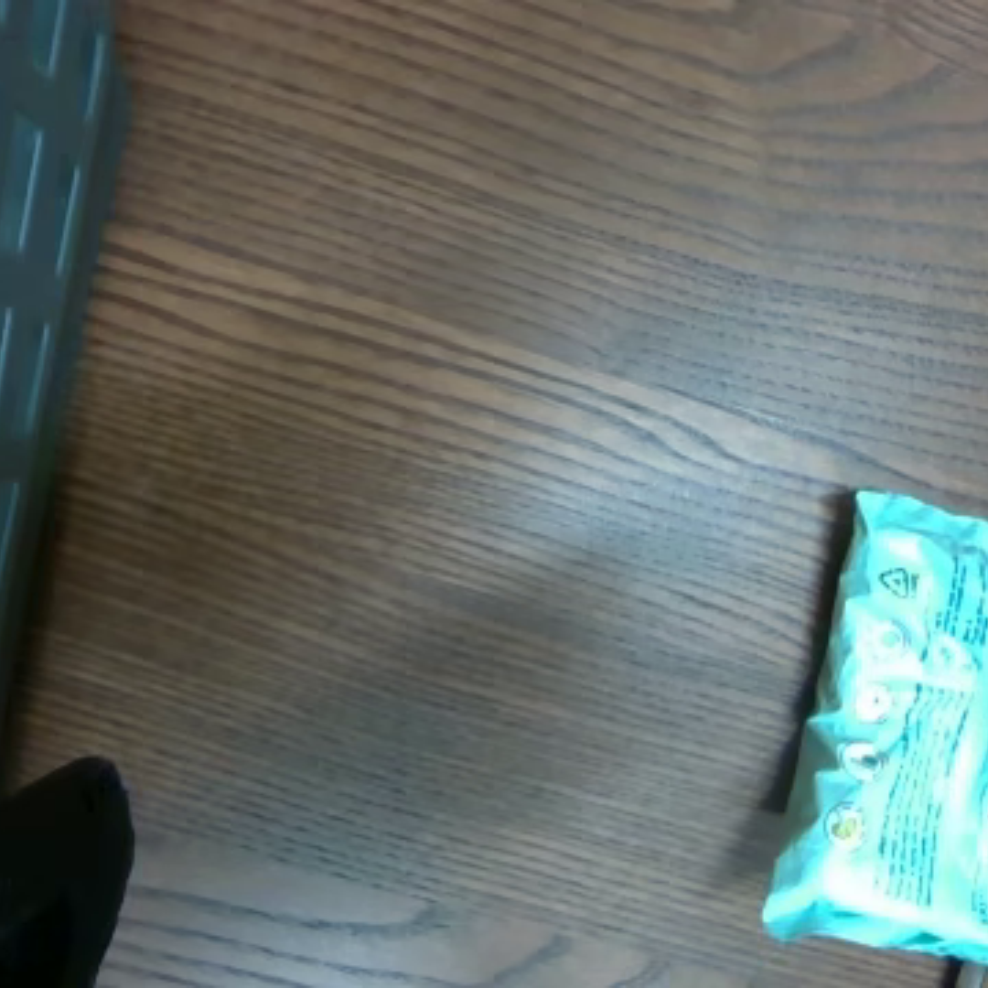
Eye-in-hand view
Does the green packet at (970, 621) appear on the right-hand side relative to the gripper? (Y/N) Y.
Along the direction of approach, how far does the green packet at (970, 621) lie ahead of the tips, in cm? 13.9 cm.
